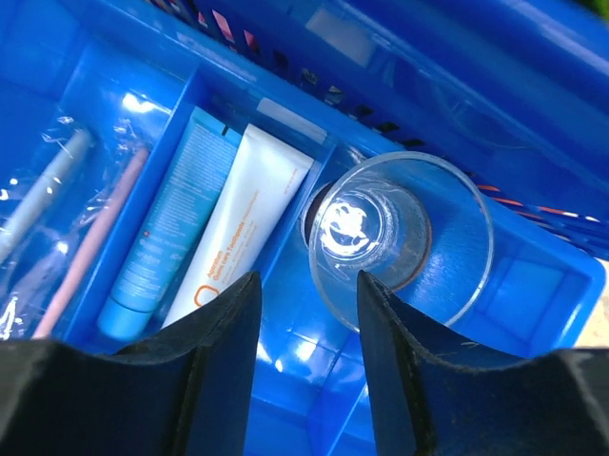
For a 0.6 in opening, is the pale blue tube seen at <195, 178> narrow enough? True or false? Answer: False
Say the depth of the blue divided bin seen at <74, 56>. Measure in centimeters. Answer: 22.5 cm, roughly.
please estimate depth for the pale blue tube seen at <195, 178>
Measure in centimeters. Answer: Estimated at 23.2 cm.
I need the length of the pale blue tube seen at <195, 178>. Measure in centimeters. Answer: I'd put the pale blue tube seen at <195, 178> at 14.8 cm.
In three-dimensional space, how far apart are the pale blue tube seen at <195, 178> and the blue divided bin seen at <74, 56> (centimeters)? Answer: Approximately 10.3 cm.
